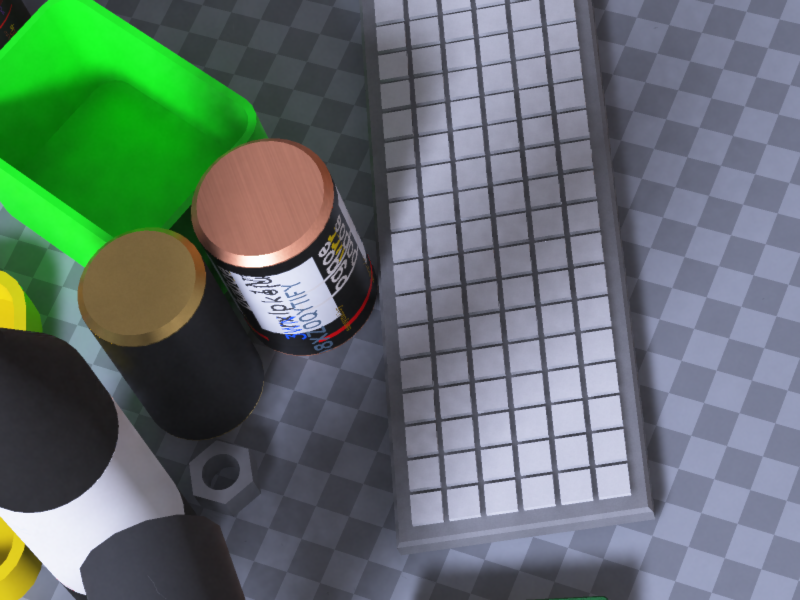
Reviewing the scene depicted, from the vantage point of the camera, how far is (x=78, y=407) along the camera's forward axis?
3.849 feet

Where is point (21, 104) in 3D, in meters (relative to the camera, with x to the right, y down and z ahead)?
(-0.210, -0.108, 1.442)

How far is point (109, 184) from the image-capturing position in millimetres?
1456

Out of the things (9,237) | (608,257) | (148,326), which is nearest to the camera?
(148,326)

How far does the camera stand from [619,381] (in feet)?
4.34

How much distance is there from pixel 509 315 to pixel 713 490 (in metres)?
0.14

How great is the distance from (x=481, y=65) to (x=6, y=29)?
0.868ft

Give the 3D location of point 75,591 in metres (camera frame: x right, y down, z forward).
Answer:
(-0.163, 0.146, 1.304)

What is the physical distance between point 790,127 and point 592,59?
0.11 meters

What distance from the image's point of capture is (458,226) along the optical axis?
1384mm

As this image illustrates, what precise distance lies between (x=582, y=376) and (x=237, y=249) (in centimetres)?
18.9

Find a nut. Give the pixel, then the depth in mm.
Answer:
(220, 461), 1356 mm

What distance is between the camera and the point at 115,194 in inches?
57.19

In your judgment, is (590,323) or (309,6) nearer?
(590,323)

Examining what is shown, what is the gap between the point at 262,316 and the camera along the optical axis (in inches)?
52.93

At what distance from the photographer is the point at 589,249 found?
1.36 metres

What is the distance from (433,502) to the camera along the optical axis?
1.31 m

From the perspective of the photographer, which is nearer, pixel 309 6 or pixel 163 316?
pixel 163 316
